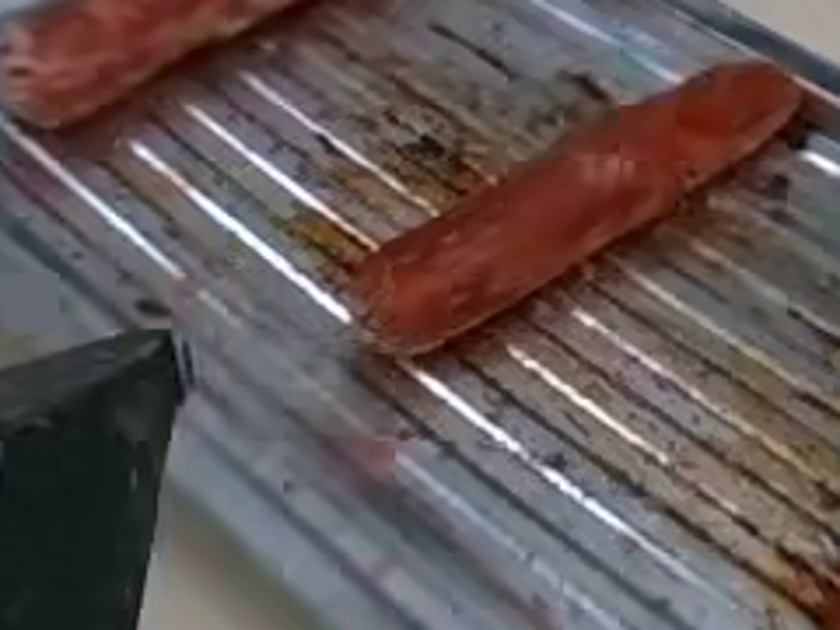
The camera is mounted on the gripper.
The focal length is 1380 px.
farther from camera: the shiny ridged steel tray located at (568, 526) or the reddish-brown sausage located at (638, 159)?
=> the reddish-brown sausage
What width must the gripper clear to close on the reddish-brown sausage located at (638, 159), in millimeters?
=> roughly 17 mm
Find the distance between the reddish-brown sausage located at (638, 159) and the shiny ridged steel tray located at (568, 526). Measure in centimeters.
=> roughly 6.1 cm
